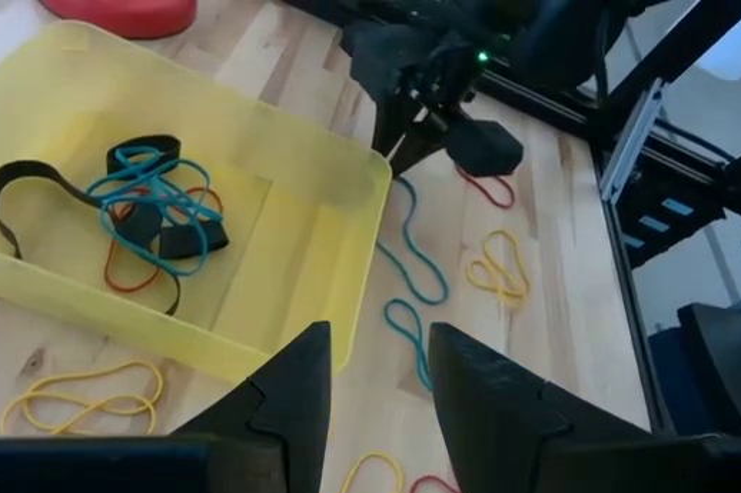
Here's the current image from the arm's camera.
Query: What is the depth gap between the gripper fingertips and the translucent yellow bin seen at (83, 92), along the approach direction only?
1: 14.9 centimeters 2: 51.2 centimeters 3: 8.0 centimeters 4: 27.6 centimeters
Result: 4
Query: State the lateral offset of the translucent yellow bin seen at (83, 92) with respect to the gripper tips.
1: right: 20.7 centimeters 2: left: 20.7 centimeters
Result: 2
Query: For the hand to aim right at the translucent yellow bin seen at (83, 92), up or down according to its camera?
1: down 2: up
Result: 2
